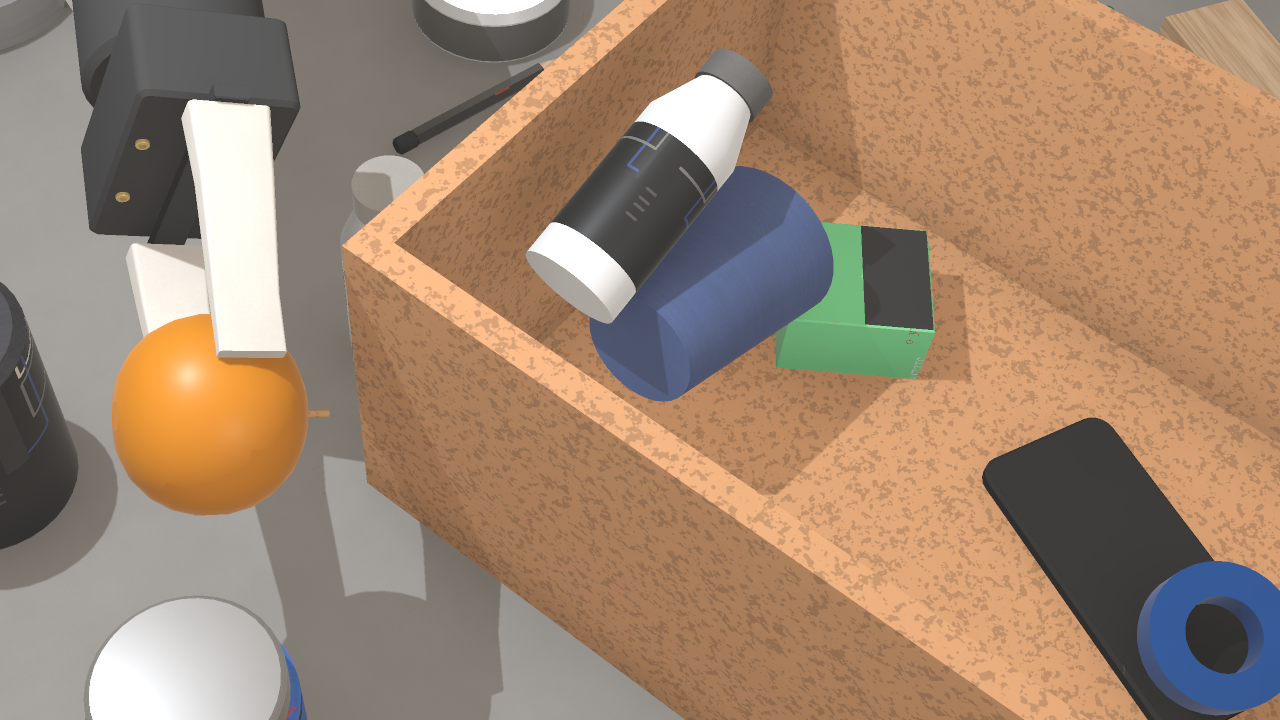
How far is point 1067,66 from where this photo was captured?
0.70 metres

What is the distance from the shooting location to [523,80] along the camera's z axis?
2.809 ft

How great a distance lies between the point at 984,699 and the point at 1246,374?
1.039 feet

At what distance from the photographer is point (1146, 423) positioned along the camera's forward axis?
774 millimetres

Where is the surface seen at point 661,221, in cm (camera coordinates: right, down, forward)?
(0.8, -5.4, 63.9)

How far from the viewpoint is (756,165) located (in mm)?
844

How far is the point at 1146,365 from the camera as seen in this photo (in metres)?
0.79

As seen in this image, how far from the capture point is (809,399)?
0.77 m

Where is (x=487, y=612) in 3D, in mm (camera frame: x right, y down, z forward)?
(-65, 107, 694)

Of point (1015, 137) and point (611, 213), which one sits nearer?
point (611, 213)

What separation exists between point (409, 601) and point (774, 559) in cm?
21.5

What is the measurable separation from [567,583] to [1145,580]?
25.7cm

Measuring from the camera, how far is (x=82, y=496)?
0.71m

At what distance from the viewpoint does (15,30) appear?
0.84m

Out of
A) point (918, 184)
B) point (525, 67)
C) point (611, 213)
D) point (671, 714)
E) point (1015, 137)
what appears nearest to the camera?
point (611, 213)

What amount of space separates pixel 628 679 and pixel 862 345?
190 millimetres

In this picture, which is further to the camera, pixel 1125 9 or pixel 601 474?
pixel 1125 9
